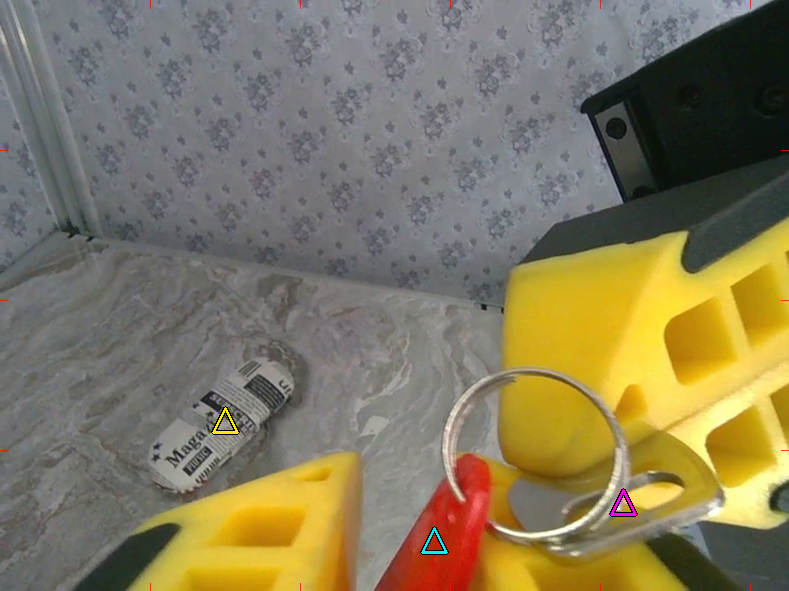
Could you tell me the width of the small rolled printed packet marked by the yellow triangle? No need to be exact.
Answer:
Around 0.06 m.
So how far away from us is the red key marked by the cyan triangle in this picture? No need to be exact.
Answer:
Around 0.06 m.
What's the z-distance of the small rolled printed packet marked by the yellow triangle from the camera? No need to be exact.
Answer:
Around 0.45 m.
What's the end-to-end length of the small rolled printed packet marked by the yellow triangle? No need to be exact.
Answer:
Around 0.16 m.
